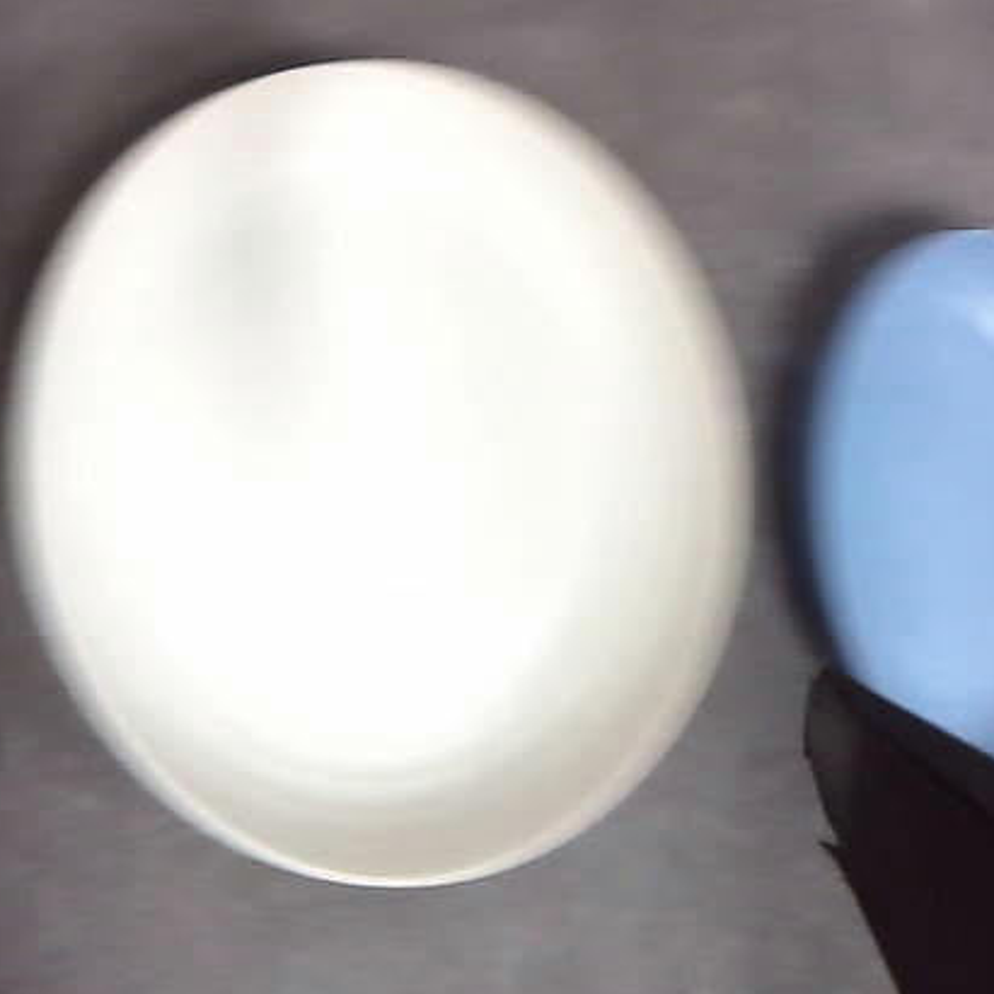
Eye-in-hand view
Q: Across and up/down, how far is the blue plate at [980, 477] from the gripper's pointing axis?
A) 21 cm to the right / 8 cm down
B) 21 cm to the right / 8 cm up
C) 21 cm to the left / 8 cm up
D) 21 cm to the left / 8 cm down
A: A
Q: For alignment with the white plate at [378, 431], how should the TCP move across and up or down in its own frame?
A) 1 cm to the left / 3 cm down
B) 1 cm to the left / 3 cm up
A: A
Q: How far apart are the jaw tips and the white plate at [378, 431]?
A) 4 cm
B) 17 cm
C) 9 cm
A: B
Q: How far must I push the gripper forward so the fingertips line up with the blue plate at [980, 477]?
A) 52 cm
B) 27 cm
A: B
